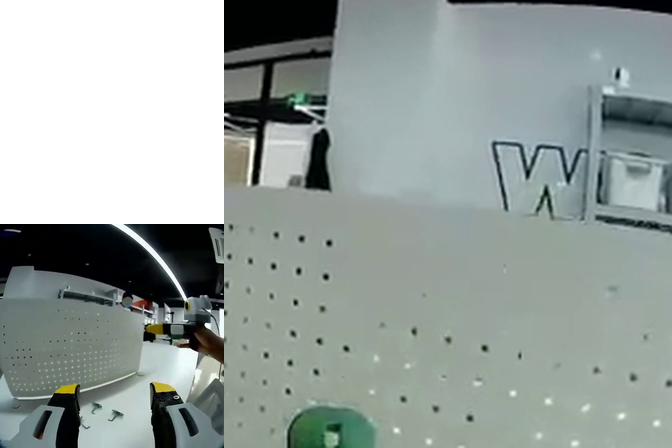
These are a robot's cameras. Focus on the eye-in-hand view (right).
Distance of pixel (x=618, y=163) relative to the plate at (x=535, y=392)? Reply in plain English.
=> Close to 1.937 meters.
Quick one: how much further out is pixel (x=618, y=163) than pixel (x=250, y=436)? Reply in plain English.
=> Roughly 1.677 meters.
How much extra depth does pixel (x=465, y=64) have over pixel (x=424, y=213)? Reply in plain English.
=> Around 2.573 meters deeper.
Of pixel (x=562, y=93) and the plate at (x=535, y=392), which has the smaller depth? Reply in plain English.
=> The plate at (x=535, y=392) is closer to the camera.
